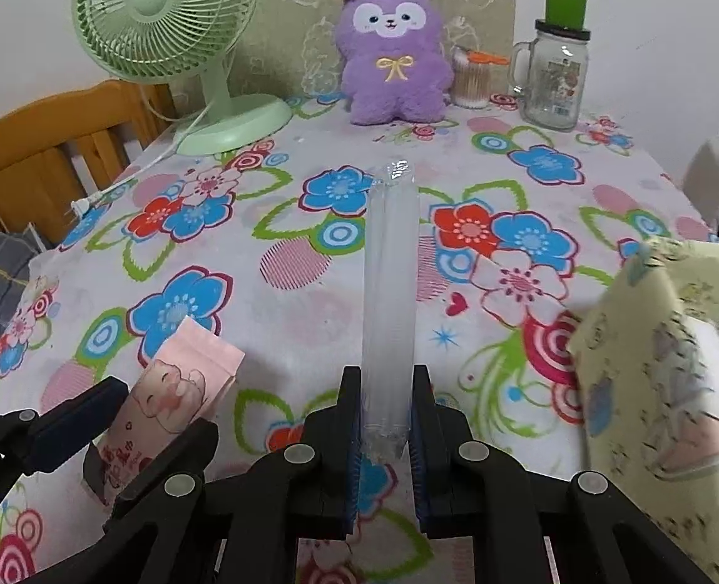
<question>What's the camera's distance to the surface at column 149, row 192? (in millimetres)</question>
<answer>~380 mm</answer>
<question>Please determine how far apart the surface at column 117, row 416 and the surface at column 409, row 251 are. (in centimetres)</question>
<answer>~13.1 cm</answer>
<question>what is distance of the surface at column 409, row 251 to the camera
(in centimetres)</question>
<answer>~11.9 cm</answer>
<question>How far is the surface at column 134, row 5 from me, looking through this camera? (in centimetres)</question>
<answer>~25.0 cm</answer>
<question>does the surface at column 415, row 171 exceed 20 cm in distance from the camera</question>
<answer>yes</answer>
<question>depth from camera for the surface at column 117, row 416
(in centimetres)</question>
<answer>~12.9 cm</answer>
